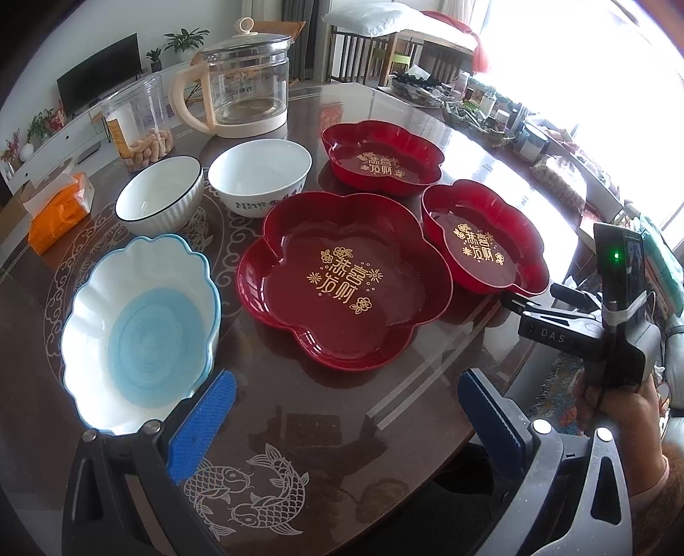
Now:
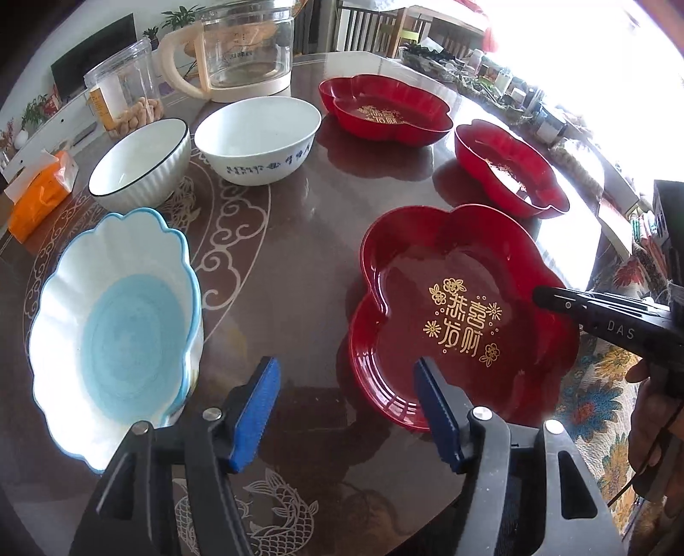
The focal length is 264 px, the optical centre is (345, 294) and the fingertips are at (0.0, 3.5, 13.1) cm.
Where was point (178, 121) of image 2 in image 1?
[192, 159]
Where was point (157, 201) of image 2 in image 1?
[177, 227]
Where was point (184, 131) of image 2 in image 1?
[199, 170]
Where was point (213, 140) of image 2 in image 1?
[223, 179]
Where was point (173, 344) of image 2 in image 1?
[193, 345]
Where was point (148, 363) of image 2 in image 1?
[169, 360]
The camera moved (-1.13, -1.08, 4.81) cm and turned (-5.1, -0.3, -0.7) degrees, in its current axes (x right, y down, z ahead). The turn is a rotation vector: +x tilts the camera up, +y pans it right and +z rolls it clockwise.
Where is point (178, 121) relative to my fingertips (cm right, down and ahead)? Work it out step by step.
Same point in image 1: (192, 159)
Lens distortion: too large to triangulate
Depth: about 17.5 cm
Right of the camera: about -16.3 cm
Down from the camera: about -16.8 cm
From the fingertips = (right, down, depth) - fingertips = (-16.3, -16.8, 17.5) - (0.0, 3.5, 13.1) = (-16.3, -20.3, 4.4) cm
Would closing now pinch that exact spot? no
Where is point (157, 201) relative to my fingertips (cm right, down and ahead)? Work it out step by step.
Same point in image 1: (177, 227)
Lens distortion: too large to triangulate
Depth: about 17.9 cm
Right of the camera: about -16.6 cm
Down from the camera: about -8.3 cm
From the fingertips = (right, down, depth) - fingertips = (-16.6, -8.3, 17.9) - (0.0, 3.5, 13.1) = (-16.6, -11.8, 4.8) cm
Would closing now pinch that exact spot? no
